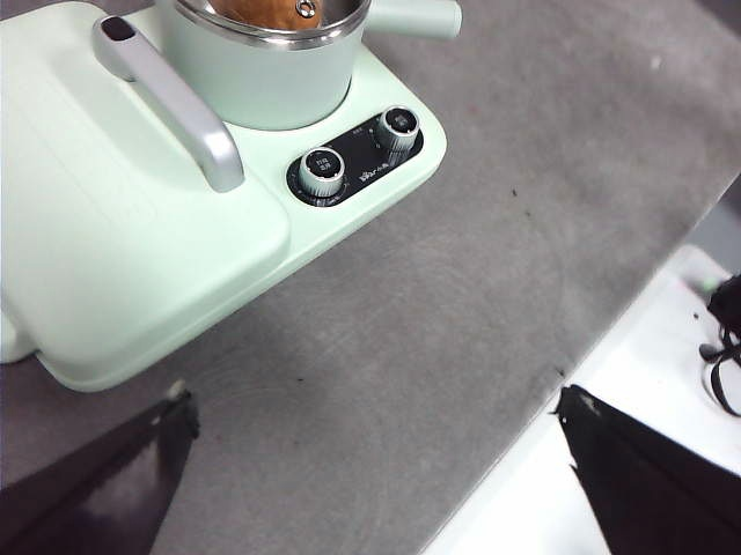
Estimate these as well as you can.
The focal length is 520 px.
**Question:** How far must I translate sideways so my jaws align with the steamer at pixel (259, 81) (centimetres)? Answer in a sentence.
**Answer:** Compared with the fingertips, the steamer at pixel (259, 81) sits off to the side by 8.4 cm to the left.

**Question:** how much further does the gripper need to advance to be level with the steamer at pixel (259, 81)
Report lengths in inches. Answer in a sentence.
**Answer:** Along where the gripper points, the separation between its tips and the steamer at pixel (259, 81) is 11.3 in.

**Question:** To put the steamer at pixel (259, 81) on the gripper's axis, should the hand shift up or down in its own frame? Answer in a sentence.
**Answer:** To aim directly at the steamer at pixel (259, 81), the end effector must shift, in its own frame, up.

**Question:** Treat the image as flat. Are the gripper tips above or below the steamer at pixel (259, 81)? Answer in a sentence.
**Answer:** The gripper tips appear below the steamer at pixel (259, 81) in the image.

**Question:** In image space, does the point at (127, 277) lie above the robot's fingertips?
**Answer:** Yes.

